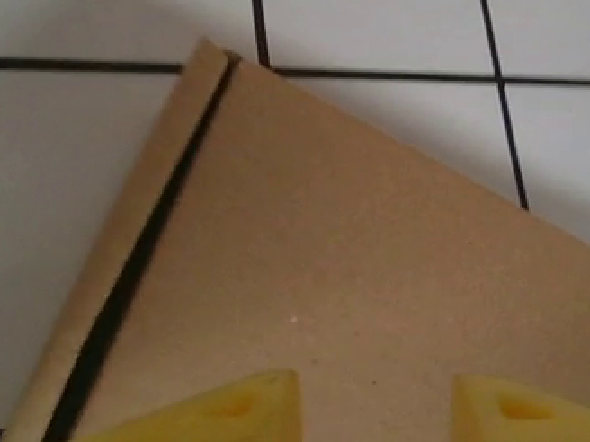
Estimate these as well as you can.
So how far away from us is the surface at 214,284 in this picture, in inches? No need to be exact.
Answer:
8 inches
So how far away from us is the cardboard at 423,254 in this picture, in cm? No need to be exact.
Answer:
22 centimeters
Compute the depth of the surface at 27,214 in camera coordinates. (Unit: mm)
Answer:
202 millimeters
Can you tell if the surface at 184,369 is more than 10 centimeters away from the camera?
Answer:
yes
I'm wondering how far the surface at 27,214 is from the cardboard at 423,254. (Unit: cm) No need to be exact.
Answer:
12 centimeters
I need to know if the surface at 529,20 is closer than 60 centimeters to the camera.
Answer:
yes
